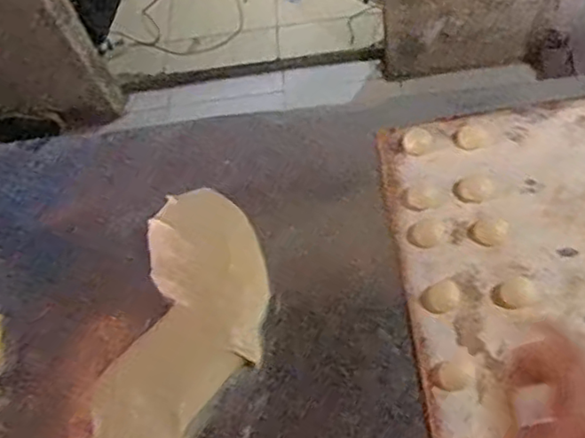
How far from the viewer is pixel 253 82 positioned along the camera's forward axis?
216.9 cm

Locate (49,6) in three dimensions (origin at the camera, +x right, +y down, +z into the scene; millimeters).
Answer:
(-719, -640, 2028)

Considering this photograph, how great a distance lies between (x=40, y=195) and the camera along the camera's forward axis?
0.847m

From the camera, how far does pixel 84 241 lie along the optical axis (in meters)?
0.808

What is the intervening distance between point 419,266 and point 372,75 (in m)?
1.480

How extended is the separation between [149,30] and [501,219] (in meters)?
1.901

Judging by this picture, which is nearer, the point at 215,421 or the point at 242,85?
the point at 215,421

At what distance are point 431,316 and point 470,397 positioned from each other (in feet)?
0.321

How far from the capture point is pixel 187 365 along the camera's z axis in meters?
0.673

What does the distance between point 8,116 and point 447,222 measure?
5.499 ft

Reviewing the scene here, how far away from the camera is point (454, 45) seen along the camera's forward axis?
1.982 m

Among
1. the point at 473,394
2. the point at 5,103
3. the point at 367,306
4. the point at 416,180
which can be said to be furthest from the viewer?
the point at 5,103

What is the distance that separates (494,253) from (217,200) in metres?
0.328

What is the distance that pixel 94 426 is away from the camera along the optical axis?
0.652 meters

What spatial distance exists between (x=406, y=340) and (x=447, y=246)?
4.89 inches

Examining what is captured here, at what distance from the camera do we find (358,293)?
0.690 metres

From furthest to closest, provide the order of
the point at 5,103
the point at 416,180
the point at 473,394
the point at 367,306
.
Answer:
the point at 5,103 → the point at 416,180 → the point at 367,306 → the point at 473,394

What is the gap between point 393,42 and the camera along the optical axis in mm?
1997

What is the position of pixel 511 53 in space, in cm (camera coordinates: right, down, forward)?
(72.6, -54.7, 200.5)

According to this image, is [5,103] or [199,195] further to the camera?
[5,103]

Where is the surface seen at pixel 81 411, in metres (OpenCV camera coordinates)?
(-0.209, 0.196, 0.669)

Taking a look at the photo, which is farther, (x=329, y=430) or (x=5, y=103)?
(x=5, y=103)

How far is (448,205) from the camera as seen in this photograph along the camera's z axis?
73.3 centimetres
